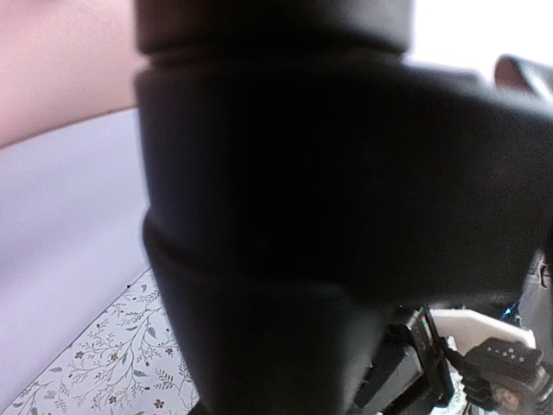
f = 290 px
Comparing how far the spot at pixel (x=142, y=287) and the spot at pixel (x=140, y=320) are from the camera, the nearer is the spot at pixel (x=140, y=320).
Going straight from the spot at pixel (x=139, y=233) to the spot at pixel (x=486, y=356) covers 26.8 inches.
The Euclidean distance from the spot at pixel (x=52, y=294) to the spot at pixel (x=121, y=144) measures 12.9 inches.
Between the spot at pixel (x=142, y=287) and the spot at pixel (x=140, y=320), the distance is 4.0 inches.
